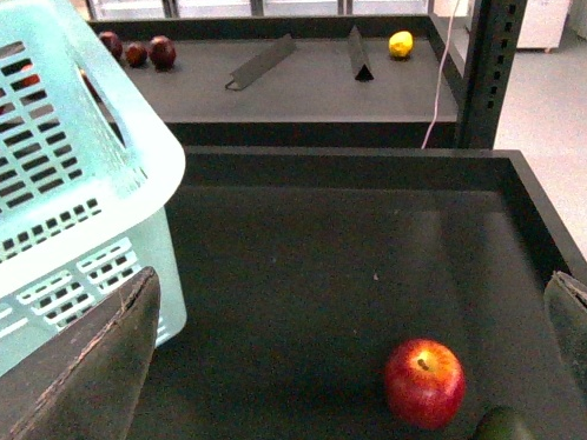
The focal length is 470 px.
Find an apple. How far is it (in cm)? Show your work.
Position in the image: (422, 381)
Edge pixels: (425, 339), (425, 428)
Size in the image = 428 − 339 = 89 px
True size ≈ 8.2 cm
Depth = focal length × true size / size in the image = 470 × 8.2 / 89 = 43.3 cm
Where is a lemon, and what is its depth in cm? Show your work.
Position in the image: (402, 42)
Edge pixels: (401, 31), (401, 60)
Size in the image = 60 − 31 = 29 px
True size ≈ 8.7 cm
Depth = focal length × true size / size in the image = 470 × 8.7 / 29 = 141.0 cm
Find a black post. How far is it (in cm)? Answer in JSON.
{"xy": [496, 25], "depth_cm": 67.7}
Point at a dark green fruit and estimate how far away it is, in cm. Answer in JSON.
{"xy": [505, 439], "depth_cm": 41.4}
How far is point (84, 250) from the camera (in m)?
0.209
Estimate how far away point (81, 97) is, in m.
0.409
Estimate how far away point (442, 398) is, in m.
0.437
